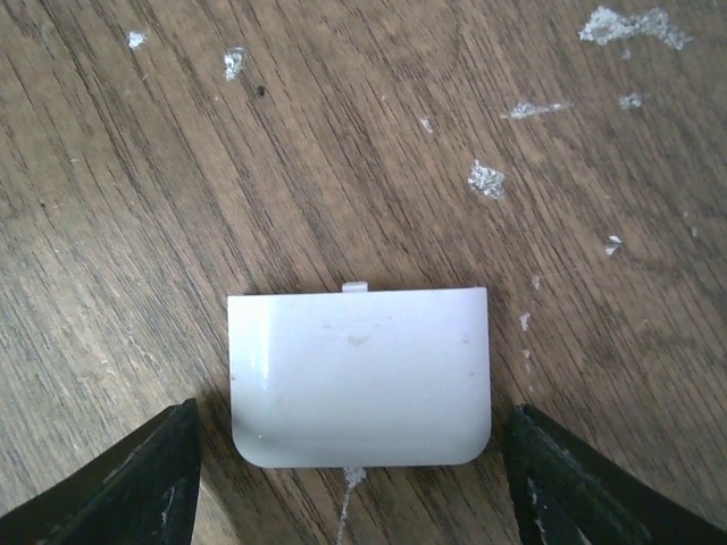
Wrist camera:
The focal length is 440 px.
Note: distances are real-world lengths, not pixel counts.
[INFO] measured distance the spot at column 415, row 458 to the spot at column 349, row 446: 1.4 cm
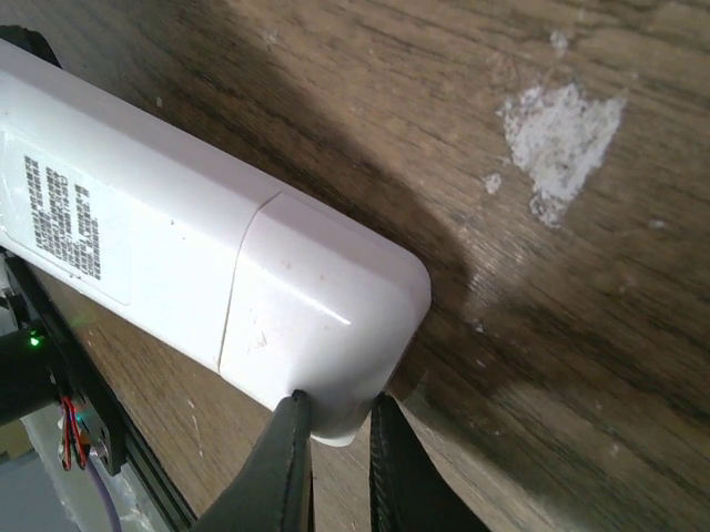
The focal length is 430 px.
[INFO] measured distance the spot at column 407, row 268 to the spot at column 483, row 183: 2.0 cm
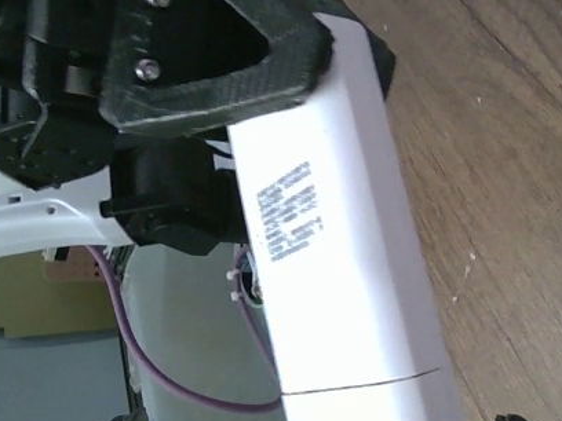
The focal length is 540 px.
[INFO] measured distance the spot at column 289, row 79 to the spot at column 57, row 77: 8.8 cm
